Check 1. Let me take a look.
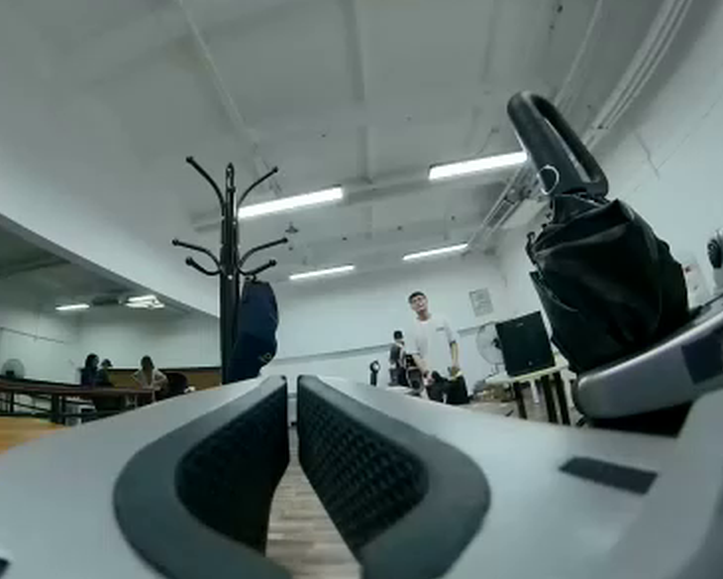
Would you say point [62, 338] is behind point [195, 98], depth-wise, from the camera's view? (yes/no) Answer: Yes
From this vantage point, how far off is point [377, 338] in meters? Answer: From where the picture was taken, point [377, 338] is about 6.79 m away.
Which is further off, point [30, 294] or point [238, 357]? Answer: Depth comparison of point [30, 294] and point [238, 357]: the farther is point [30, 294].
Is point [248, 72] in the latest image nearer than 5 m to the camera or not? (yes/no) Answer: Yes
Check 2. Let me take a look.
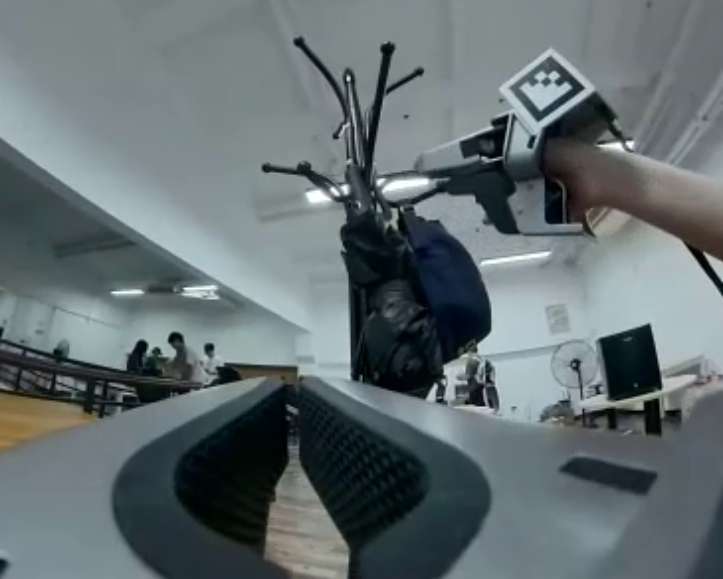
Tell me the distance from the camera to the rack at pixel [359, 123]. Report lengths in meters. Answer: The camera sees the rack at pixel [359, 123] at a depth of 0.53 m.
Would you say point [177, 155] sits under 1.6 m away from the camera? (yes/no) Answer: No
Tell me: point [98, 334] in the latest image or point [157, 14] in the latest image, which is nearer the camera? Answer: Between point [157, 14] in the latest image and point [98, 334] in the latest image, the nearer to the camera turns out to be point [157, 14] in the latest image.
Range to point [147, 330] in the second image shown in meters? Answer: Seen from the camera, point [147, 330] in the second image shown lies at a depth of 5.72 m.
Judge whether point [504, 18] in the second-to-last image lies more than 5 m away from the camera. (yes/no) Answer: No
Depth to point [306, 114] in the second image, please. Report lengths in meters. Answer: The camera is separated from point [306, 114] in the second image by 2.92 m.
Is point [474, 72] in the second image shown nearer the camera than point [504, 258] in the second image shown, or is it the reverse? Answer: Between point [474, 72] in the second image shown and point [504, 258] in the second image shown, the one closer to the camera is point [474, 72] in the second image shown.
